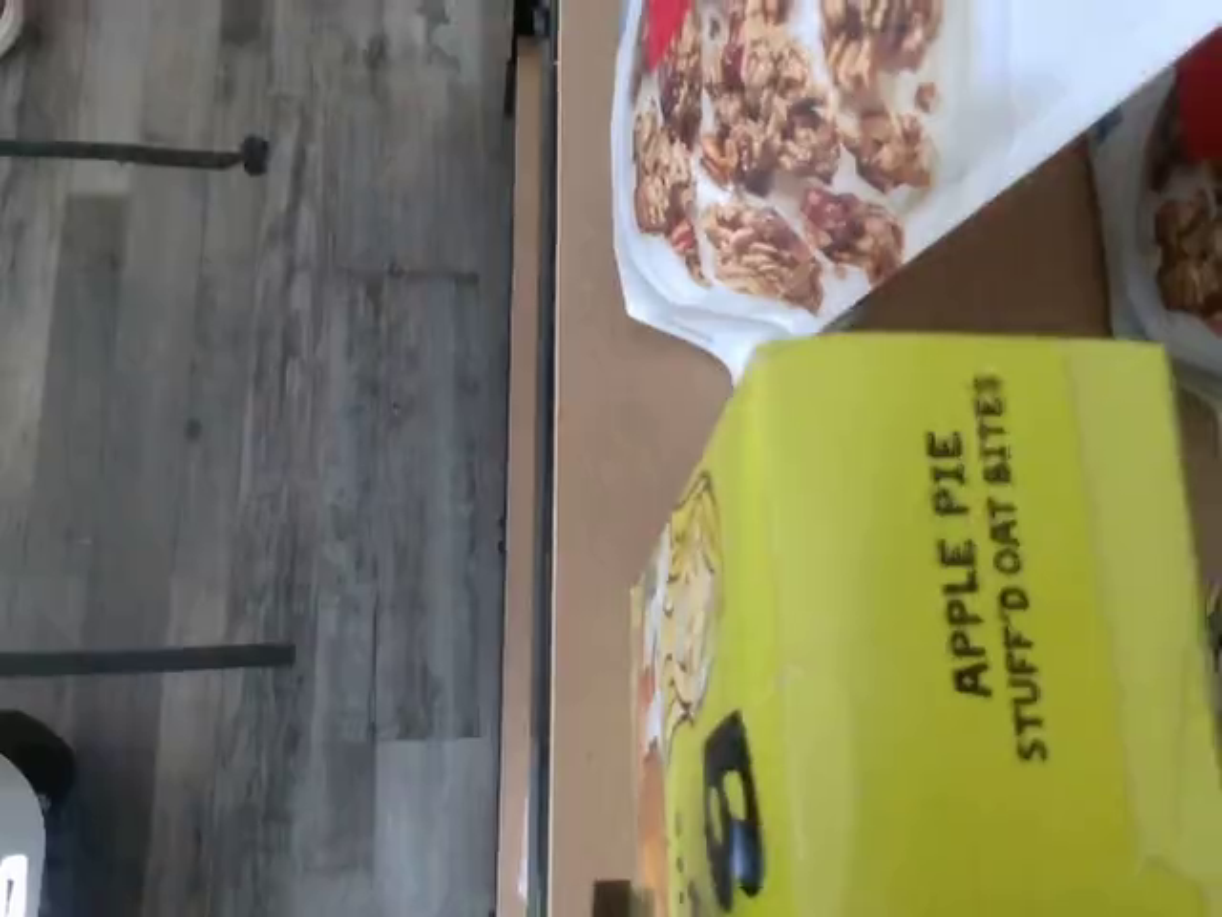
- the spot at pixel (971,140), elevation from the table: 11.6 cm.
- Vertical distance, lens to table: 26.5 cm.
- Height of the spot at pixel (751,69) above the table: 8.6 cm.
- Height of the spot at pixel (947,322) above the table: 0.0 cm.
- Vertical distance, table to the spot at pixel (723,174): 6.6 cm.
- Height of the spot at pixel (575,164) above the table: 0.0 cm.
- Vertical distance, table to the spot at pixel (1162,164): 3.0 cm.
